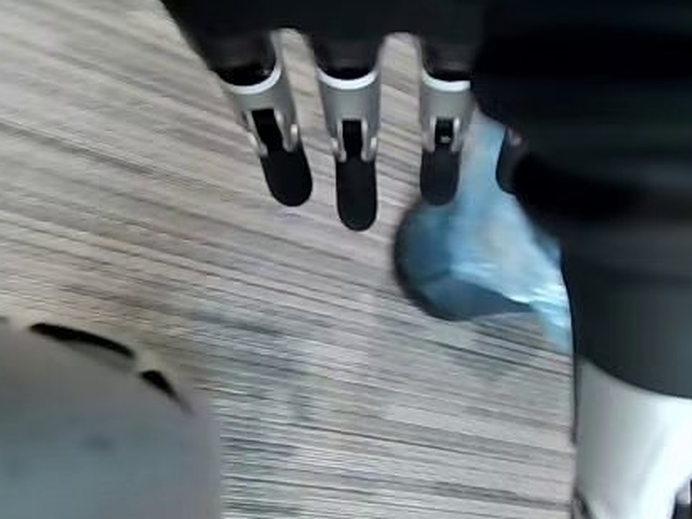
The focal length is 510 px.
The 3D distance between the spot at 665,459 and the spot at 383,492 comes to 518 millimetres.
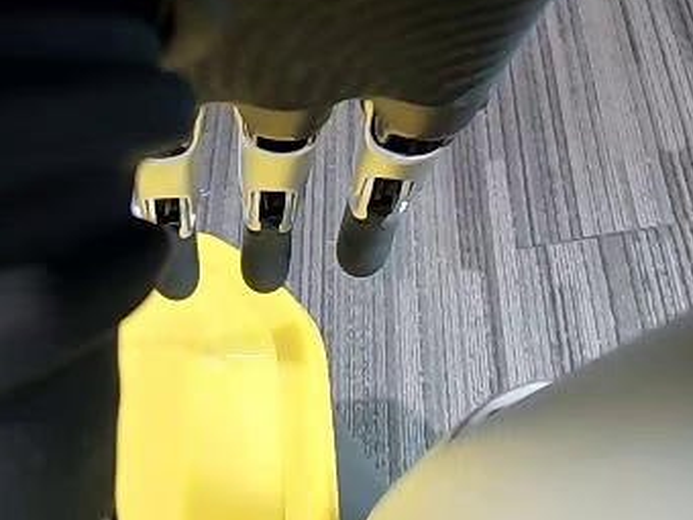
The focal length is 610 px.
The 3D distance between the spot at 369,345 and the spot at 518,453 comes to 523 millimetres.
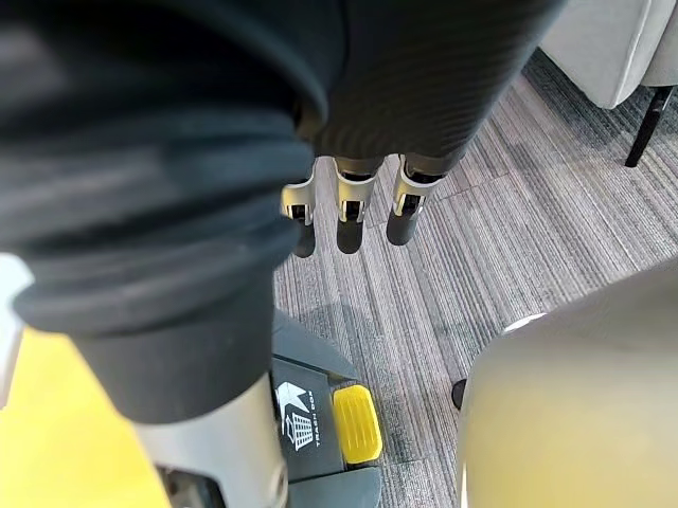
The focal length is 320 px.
The 3D distance between the spot at 144,144 and the spot at 404,126 comes to 55 millimetres.
